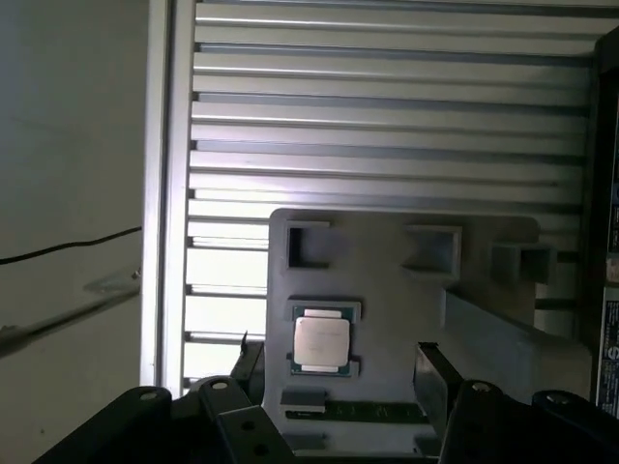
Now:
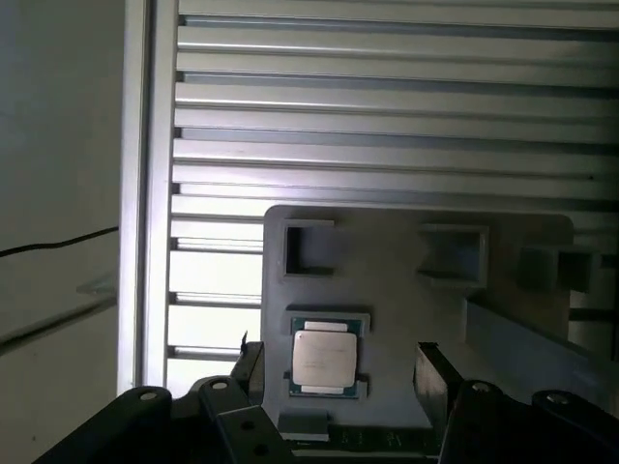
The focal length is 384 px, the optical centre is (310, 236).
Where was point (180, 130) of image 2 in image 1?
[195, 142]
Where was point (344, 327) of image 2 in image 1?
[339, 314]
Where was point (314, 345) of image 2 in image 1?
[313, 330]
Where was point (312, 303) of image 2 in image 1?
[311, 293]
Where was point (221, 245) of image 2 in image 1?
[232, 243]
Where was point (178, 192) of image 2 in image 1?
[194, 197]
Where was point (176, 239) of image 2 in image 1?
[192, 238]
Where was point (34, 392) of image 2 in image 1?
[44, 385]
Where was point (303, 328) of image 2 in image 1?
[303, 315]
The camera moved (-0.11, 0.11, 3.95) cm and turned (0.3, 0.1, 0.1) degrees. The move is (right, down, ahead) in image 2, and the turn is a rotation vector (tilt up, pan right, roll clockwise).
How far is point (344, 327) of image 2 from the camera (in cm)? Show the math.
In image 1: (339, 314)
Lens distortion: small
Corrected for the turn = (339, 314) rotated by (-0.3, -0.1, -0.1) degrees = (338, 316)
Shift in y = 316 - 327 = -11 px
Pixels from centre = 316 - 236 = 80 px
Depth = (focal length · move down - pixels from centre · move ahead) / shift = (384 · 0.11 - 80 · 3.95) / (-11) = (42.24 - 316) / (-11) = -273.76 / (-11) = 24.9 cm
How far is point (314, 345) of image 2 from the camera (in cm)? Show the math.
In image 1: (313, 330)
Lens distortion: small
Corrected for the turn = (313, 330) rotated by (-0.3, -0.1, -0.1) degrees = (312, 332)
Shift in y = 332 - 345 = -13 px
Pixels from centre = 332 - 236 = 96 px
Depth = (focal length · move down - pixels from centre · move ahead) / shift = (384 · 0.11 - 96 · 3.95) / (-13) = (42.24 - 379.2) / (-13) = -336.96 / (-13) = 25.9 cm
